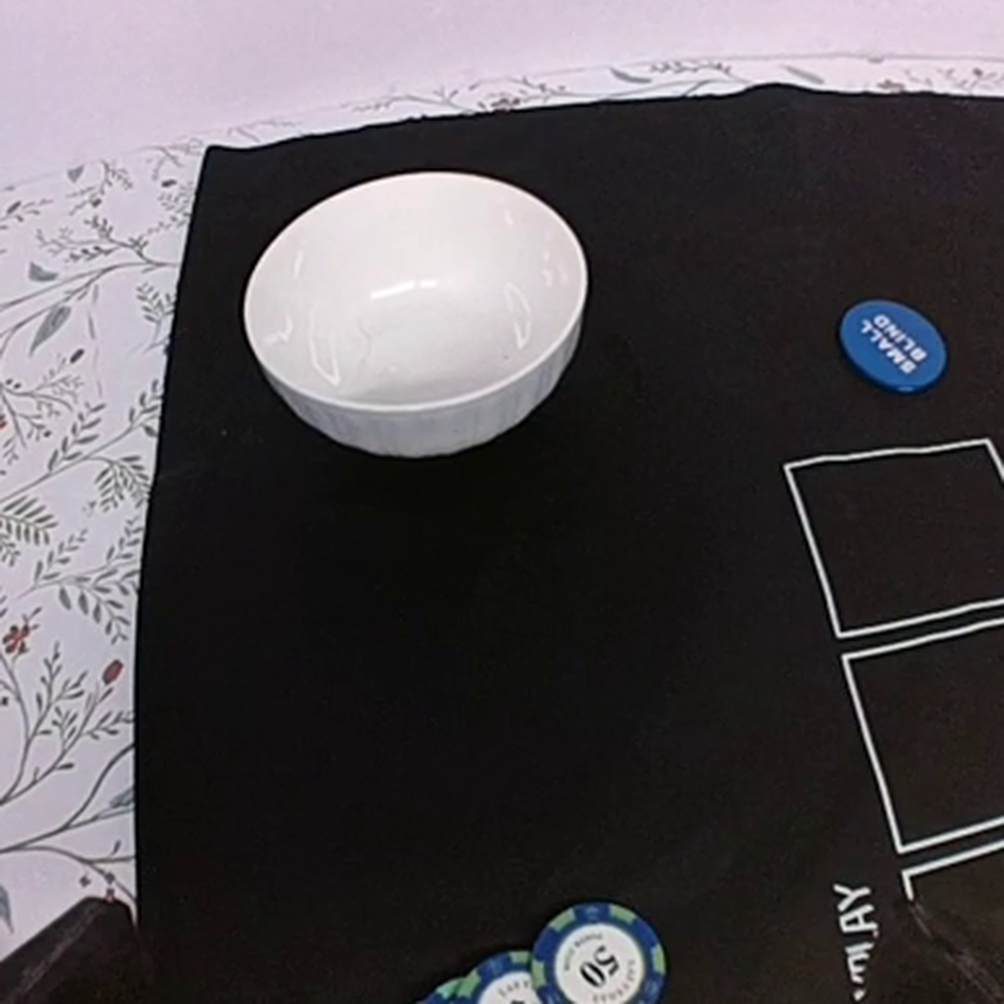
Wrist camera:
- Determine the physical width of the white bowl.
- About 0.116 meters.
- In this picture, how far from the camera is the blue disc located at <888, 339>?
- About 0.351 meters.
